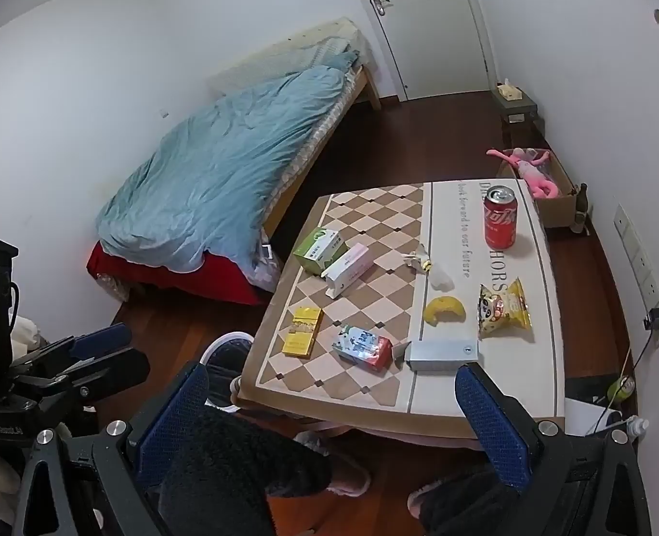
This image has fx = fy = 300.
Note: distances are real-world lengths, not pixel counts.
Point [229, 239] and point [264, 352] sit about 41.9 centimetres from each other.
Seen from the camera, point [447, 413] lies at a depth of 37.1 centimetres.
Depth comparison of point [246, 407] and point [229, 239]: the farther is point [229, 239].
